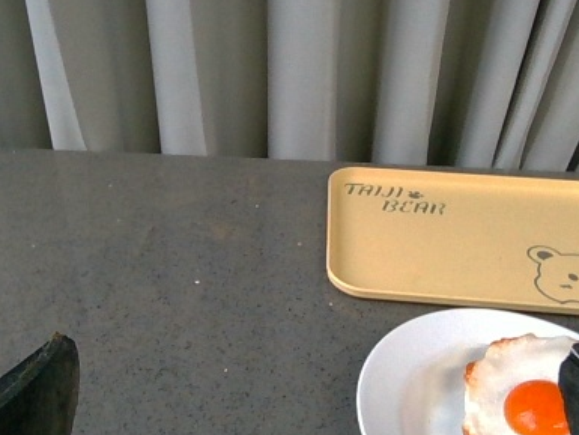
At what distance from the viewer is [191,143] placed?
0.70 metres

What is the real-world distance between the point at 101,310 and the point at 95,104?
0.967 feet

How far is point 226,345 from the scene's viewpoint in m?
0.45

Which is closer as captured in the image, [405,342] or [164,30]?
[405,342]

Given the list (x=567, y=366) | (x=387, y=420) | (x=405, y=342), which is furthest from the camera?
(x=405, y=342)

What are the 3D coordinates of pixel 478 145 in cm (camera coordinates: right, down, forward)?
(22.1, -8.4, 71.4)

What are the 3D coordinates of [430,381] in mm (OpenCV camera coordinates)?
(96, 112, 411)

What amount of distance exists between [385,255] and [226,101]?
27.1 centimetres

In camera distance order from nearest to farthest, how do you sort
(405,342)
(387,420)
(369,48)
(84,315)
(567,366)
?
(567,366), (387,420), (405,342), (84,315), (369,48)

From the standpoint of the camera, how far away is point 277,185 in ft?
2.23

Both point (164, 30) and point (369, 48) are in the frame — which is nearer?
point (164, 30)

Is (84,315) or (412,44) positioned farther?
(412,44)

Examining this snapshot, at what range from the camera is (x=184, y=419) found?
0.39m

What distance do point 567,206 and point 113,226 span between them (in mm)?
470

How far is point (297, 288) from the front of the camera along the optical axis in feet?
1.69

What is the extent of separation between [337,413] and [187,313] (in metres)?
0.15

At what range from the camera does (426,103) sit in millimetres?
676

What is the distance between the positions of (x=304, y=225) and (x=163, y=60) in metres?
0.23

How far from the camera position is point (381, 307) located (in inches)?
19.50

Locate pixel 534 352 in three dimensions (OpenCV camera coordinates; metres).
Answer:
(0.155, 0.086, 0.385)

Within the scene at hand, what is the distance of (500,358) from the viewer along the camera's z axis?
391 millimetres

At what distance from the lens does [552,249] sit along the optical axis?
0.57 m

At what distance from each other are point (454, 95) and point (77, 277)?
1.541 ft
